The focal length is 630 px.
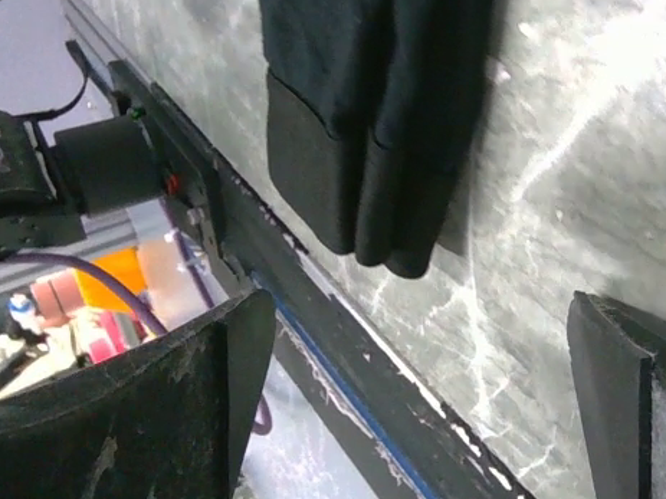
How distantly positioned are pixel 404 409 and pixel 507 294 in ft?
0.375

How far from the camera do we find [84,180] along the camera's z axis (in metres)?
0.434

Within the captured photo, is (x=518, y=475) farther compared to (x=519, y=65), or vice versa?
(x=518, y=475)

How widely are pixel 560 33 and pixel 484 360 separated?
111 millimetres

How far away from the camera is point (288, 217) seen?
1.040 feet

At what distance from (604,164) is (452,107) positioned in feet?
0.144

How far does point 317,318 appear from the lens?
33.1 centimetres

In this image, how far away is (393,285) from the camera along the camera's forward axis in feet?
0.784

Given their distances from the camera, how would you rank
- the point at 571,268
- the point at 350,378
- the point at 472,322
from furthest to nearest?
1. the point at 350,378
2. the point at 472,322
3. the point at 571,268

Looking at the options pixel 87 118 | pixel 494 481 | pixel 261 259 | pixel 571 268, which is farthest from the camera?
pixel 87 118

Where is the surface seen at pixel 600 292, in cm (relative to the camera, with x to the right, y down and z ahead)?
(6.3, 1.0, 14.0)

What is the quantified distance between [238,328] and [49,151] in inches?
13.84

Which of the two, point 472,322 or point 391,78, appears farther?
point 472,322

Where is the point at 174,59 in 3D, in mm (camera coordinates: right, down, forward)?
(-93, -115, 394)

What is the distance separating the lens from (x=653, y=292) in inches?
4.93

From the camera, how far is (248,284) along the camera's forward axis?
411 mm

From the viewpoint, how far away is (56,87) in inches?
28.12

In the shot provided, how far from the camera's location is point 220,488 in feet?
0.407

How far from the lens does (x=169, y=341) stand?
0.388 feet

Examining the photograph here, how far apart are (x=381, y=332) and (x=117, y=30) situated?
36.3 cm

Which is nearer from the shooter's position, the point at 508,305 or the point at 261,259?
the point at 508,305

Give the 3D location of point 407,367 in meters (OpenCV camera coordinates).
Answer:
(0.031, 0.048, 0.255)

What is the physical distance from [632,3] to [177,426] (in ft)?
0.352
